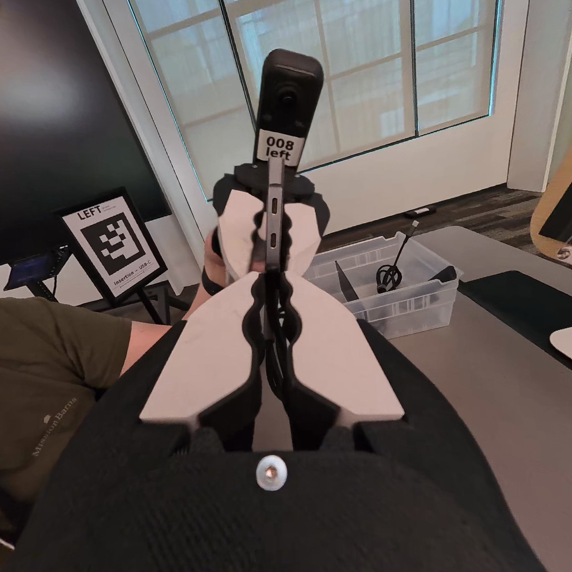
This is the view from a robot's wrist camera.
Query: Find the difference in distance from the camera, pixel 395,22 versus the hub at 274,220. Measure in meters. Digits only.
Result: 2.21
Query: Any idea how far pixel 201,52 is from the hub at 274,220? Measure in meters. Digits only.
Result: 3.03
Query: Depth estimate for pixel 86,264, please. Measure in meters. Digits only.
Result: 0.73
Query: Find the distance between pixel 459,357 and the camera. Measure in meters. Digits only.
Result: 0.39
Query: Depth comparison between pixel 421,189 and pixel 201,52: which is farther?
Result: pixel 421,189
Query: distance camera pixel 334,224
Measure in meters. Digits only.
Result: 3.01
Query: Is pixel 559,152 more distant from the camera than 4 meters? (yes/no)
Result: no
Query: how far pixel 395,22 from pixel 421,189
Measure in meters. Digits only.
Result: 1.46
